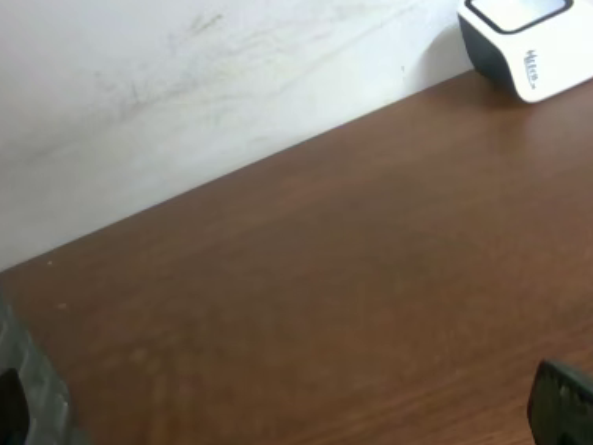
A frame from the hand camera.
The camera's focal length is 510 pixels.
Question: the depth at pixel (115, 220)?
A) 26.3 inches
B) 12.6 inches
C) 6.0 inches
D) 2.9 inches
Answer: A) 26.3 inches

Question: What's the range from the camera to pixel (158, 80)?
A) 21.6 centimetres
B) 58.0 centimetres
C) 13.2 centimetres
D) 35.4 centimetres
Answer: B) 58.0 centimetres

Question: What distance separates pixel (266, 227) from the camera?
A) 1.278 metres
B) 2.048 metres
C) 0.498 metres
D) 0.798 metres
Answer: C) 0.498 metres

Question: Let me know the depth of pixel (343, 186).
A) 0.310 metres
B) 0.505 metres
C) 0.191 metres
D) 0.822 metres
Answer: B) 0.505 metres

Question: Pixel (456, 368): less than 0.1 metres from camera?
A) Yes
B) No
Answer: B) No

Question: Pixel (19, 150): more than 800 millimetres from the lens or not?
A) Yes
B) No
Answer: B) No

